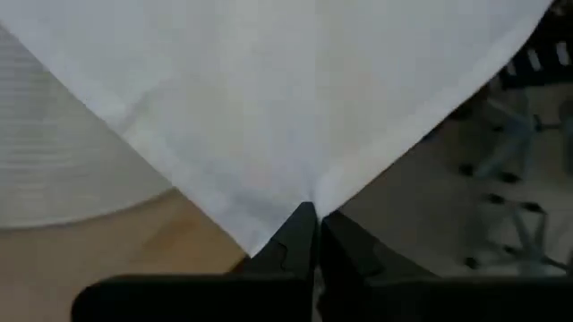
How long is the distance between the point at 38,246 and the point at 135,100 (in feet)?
0.38

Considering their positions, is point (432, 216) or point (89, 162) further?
point (432, 216)

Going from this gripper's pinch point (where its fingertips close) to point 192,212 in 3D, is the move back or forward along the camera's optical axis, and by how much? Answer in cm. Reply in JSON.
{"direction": "forward", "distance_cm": 11.2}

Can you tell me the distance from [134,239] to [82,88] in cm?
10.7

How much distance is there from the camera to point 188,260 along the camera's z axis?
0.735 feet

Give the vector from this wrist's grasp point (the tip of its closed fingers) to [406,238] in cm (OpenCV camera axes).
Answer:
(52.4, 32.3, 121.0)

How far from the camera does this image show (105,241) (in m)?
0.20

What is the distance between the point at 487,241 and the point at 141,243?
6.004 ft

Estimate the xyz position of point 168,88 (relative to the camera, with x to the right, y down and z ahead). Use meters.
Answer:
(-0.072, -0.045, 0.173)

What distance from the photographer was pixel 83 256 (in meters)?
0.20

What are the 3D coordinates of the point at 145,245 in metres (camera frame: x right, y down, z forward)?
(-0.105, 0.060, 0.210)

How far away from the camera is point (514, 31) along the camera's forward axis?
0.647ft

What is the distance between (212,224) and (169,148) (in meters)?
0.09

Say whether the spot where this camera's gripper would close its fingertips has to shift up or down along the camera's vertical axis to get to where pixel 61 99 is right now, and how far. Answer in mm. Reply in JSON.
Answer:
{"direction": "up", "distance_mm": 60}

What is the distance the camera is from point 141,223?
0.681 feet

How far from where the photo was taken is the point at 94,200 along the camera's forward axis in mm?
194

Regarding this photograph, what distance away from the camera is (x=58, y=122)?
0.598 feet

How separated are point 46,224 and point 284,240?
192 mm

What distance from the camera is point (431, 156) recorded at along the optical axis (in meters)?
1.34

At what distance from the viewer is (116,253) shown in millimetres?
203

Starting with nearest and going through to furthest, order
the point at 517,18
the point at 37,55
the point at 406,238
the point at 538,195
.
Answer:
the point at 37,55 < the point at 517,18 < the point at 406,238 < the point at 538,195

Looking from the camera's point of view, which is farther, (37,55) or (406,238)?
(406,238)

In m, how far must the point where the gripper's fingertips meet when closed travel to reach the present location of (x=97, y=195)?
0.16

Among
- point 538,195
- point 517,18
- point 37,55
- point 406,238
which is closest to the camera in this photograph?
point 37,55

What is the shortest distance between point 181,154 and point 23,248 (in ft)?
0.40

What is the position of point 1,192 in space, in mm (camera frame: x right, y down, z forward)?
(-174, 18, 174)
